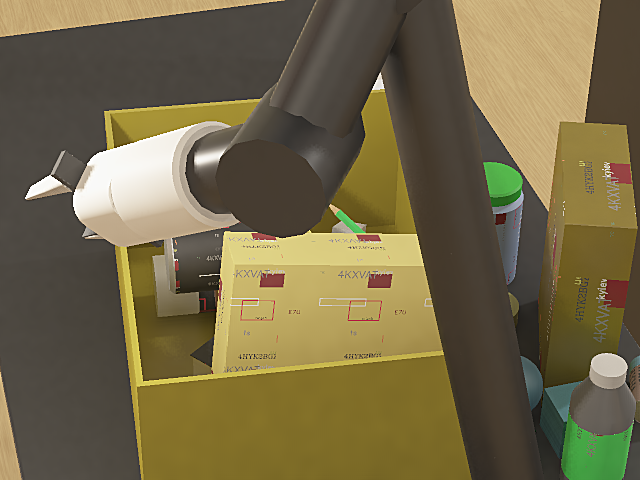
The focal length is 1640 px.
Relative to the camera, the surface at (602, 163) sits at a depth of 1.46 m.
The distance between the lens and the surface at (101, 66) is 1.98 m.
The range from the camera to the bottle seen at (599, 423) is 1.37 m.
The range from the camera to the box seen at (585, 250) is 1.40 m.
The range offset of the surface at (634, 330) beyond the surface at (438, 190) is 1.38 m.
